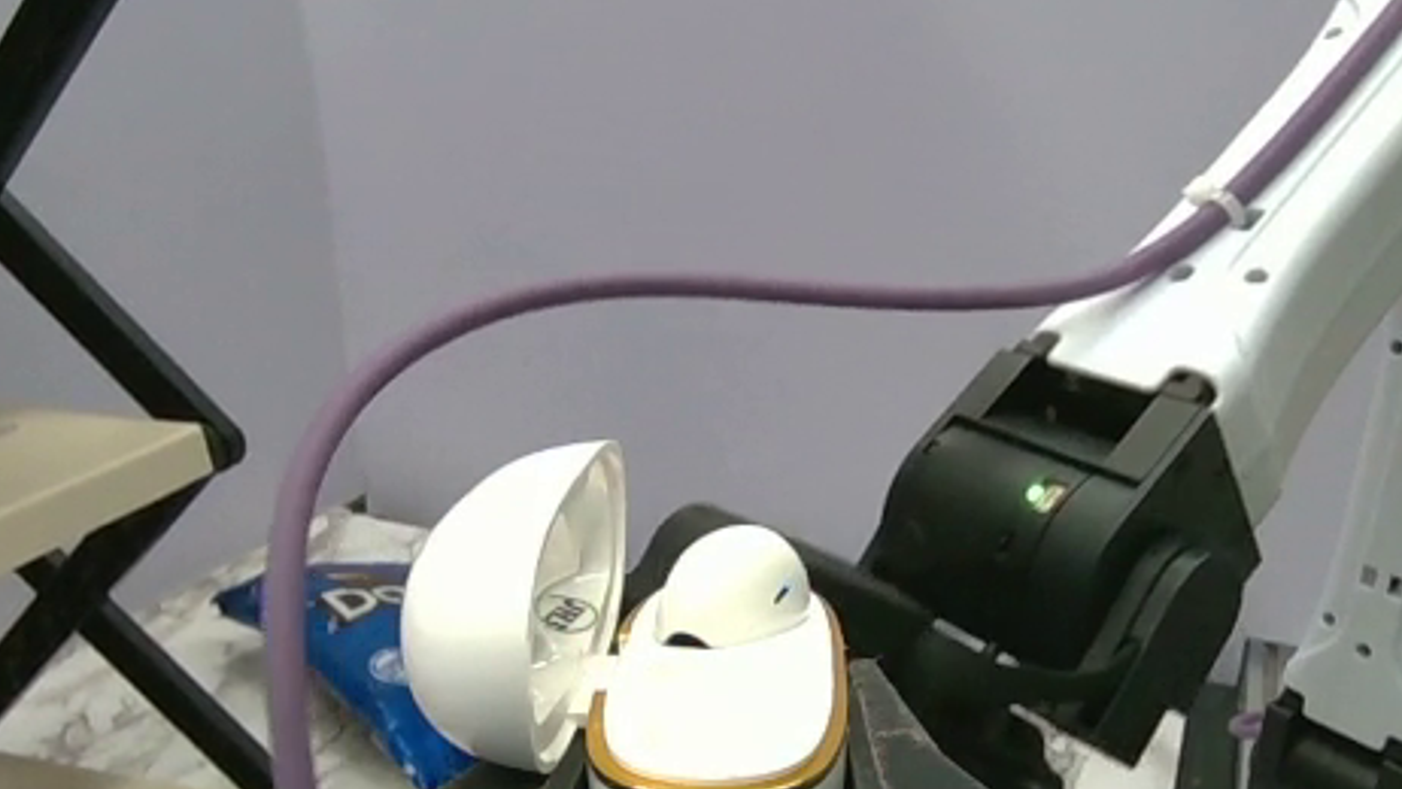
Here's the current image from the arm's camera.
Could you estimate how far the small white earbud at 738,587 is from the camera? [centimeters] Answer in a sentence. The distance between the lens and the small white earbud at 738,587 is 12.1 cm.
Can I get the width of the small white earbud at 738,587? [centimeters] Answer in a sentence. Edge to edge, the small white earbud at 738,587 spans 1.5 cm.
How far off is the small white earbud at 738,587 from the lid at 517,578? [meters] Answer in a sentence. From the lid at 517,578 to the small white earbud at 738,587 it is 0.030 m.
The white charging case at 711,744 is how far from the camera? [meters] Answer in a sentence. From where the picture was taken, the white charging case at 711,744 is about 0.099 m away.
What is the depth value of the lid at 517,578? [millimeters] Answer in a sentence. Seen from the camera, the lid at 517,578 lies at a depth of 96 mm.
